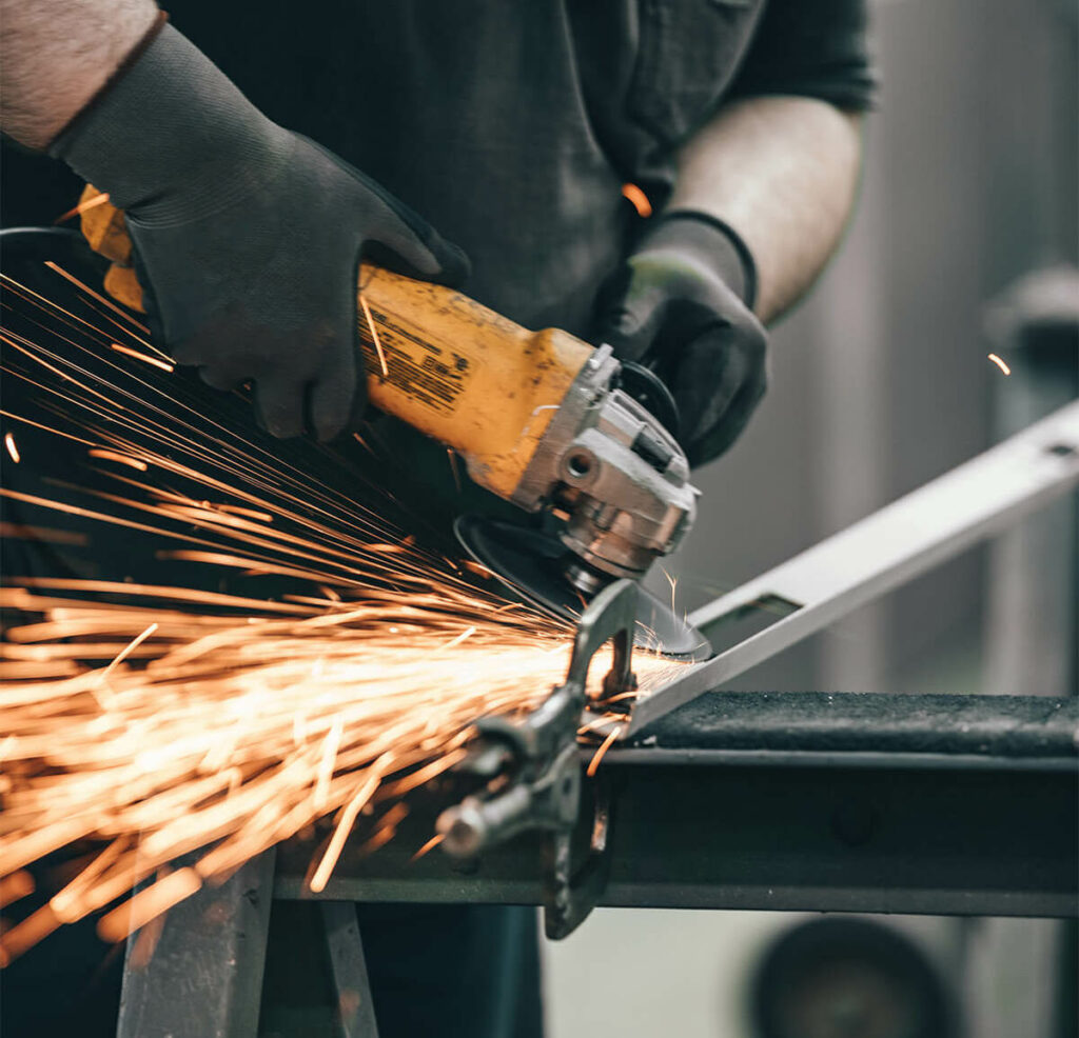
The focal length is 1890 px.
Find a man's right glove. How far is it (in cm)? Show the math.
Position in the image: (244, 233)
Edge pixels: (119, 78), (365, 401)
Span in the image = √((365 − 119)² + (401 − 78)²) = 406 px
Physical span ≈ 16.4 cm
Depth = focal length × physical span ÷ span in the image = 1890 × 16.4 ÷ 406 = 76.3 cm
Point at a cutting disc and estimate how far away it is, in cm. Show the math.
Position in the image: (555, 593)
Edge pixels: (454, 526), (709, 653)
Span in the image = √((709 − 454)² + (653 − 526)²) = 285 px
Physical span ≈ 12.3 cm
Depth = focal length × physical span ÷ span in the image = 1890 × 12.3 ÷ 285 = 81.6 cm
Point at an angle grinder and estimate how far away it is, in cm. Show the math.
Position in the image: (518, 435)
Edge pixels: (91, 188), (704, 641)
Span in the image = √((704 − 91)² + (641 − 188)²) = 762 px
Physical span ≈ 31.6 cm
Depth = focal length × physical span ÷ span in the image = 1890 × 31.6 ÷ 762 = 78.4 cm
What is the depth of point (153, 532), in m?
0.864
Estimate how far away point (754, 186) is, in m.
0.989
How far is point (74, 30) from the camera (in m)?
0.713
